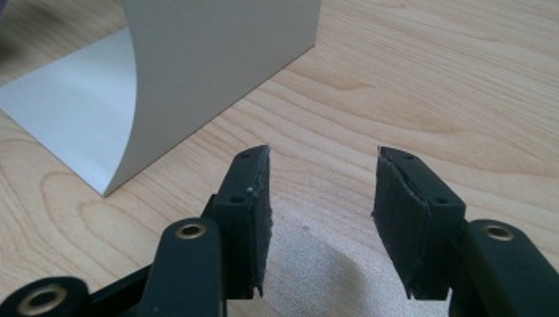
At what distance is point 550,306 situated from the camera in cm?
4.8

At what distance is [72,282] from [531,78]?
0.232 meters

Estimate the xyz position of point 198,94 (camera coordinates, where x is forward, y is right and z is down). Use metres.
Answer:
(0.133, -0.031, -0.024)

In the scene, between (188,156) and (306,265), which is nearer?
(306,265)

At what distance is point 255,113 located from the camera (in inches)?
6.38

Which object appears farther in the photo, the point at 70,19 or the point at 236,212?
the point at 70,19

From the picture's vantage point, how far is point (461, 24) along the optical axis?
0.738ft

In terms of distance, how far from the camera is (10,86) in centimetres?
16.5

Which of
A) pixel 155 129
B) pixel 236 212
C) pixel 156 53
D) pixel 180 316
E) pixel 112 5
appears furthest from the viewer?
pixel 112 5

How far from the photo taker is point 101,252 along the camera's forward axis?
0.383ft

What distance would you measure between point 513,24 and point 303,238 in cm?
22.1

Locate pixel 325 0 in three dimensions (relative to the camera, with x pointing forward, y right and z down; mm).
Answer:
(235, 32, -107)

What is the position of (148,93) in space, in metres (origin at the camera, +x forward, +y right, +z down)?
(0.106, -0.039, -0.020)

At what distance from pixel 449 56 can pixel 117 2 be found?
0.671 feet

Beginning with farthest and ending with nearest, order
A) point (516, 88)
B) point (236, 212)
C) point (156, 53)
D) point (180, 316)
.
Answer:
point (516, 88) → point (156, 53) → point (236, 212) → point (180, 316)

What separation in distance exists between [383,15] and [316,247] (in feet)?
0.571

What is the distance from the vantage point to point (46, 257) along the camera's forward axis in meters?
0.115

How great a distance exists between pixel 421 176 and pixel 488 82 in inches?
5.59

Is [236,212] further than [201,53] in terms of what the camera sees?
No

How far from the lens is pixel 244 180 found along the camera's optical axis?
79 mm

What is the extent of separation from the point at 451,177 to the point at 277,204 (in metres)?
0.075

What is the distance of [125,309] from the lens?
64 millimetres

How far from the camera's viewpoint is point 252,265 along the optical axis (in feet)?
0.241
